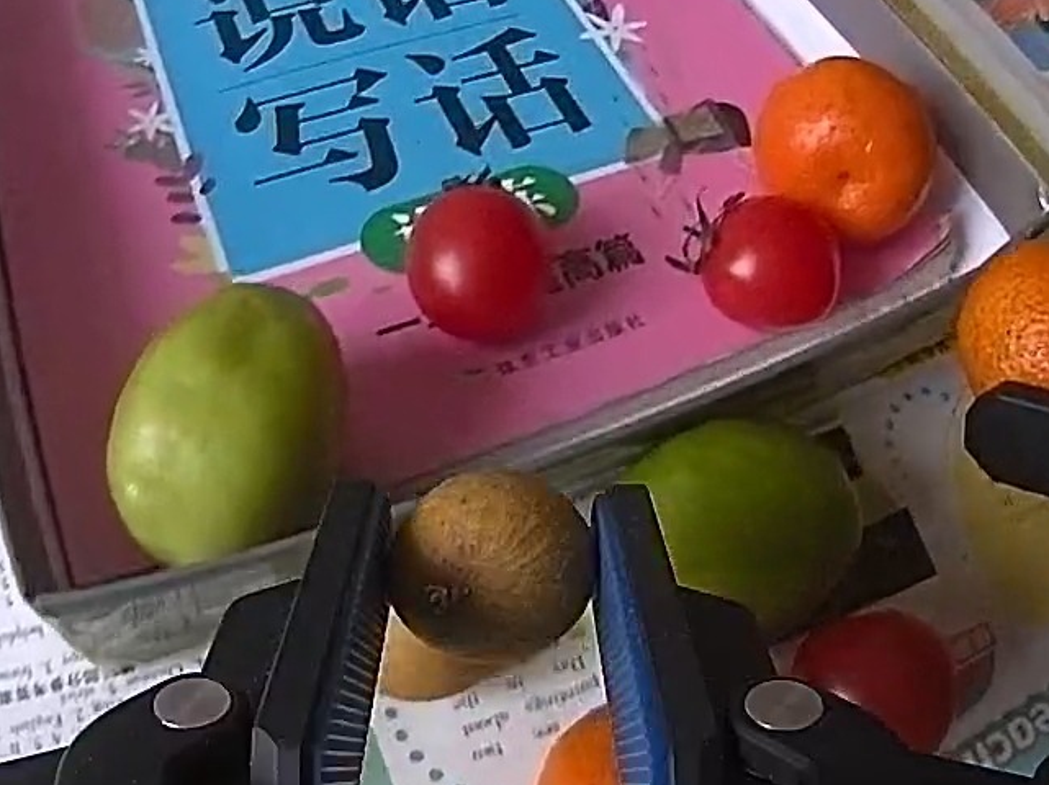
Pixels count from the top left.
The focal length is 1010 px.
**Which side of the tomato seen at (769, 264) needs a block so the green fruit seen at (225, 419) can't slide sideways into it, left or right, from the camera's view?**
Left.

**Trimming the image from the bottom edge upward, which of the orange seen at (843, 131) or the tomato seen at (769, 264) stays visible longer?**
The orange.

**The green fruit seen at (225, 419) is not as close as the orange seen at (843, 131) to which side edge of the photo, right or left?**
Right.

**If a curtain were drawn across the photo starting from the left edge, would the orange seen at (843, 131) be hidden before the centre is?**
No.

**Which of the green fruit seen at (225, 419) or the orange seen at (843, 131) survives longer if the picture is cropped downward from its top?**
The green fruit.

